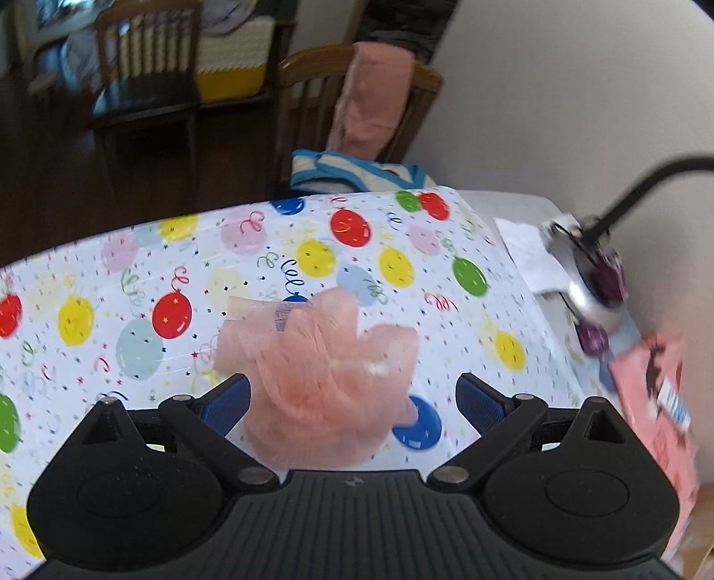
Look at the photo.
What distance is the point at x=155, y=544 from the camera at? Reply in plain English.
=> Relative to the camera, the point at x=155, y=544 sits at a depth of 0.035 m.
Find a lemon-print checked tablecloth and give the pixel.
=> I can't tell, because I don't see any lemon-print checked tablecloth.
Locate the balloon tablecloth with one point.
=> x=133, y=290
